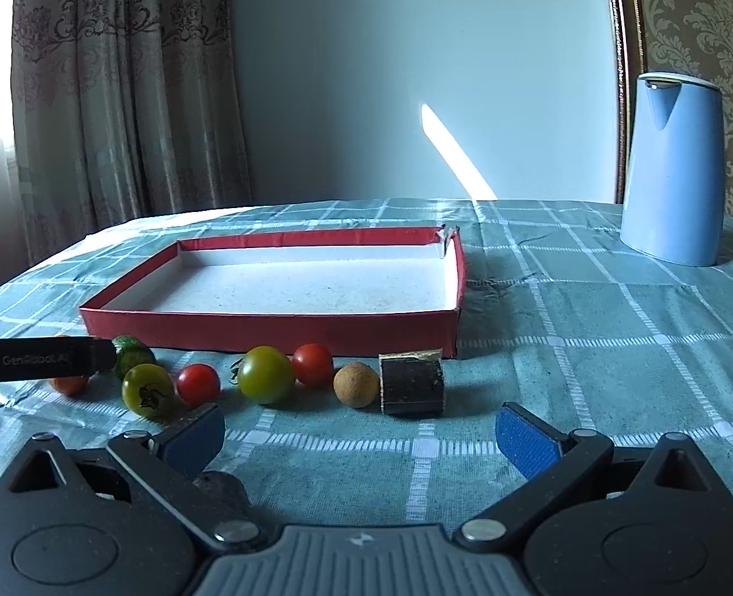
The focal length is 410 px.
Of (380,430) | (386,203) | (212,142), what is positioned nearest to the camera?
(380,430)

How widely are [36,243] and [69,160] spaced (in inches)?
9.22

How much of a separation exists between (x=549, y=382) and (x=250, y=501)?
17.9cm

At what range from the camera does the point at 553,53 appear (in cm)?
89.3

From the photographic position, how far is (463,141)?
3.653ft

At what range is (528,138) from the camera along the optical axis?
1.024 metres

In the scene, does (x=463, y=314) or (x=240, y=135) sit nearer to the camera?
(x=463, y=314)

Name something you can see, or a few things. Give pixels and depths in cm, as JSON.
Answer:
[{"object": "blue kettle", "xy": [671, 167], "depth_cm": 38.0}, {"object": "red cherry tomato", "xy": [197, 383], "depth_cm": 23.2}, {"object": "large green tomato", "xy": [267, 374], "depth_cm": 23.1}, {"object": "round tan fruit", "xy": [357, 385], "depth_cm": 22.6}, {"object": "yellow-green tomato", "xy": [146, 391], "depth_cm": 21.9}]

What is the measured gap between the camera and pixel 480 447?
0.193 metres

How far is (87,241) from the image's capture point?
69.1cm

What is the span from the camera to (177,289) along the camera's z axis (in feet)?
1.349

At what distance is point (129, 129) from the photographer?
989 millimetres

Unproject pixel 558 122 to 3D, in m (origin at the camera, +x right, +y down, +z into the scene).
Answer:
(0.508, -0.466, 0.965)

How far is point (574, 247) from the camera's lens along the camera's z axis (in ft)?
1.499

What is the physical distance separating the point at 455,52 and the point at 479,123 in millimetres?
217

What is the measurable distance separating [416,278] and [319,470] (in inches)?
9.48

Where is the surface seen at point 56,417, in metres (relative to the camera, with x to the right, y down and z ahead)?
(-0.210, 0.080, 0.221)

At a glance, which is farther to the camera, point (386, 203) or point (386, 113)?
point (386, 113)
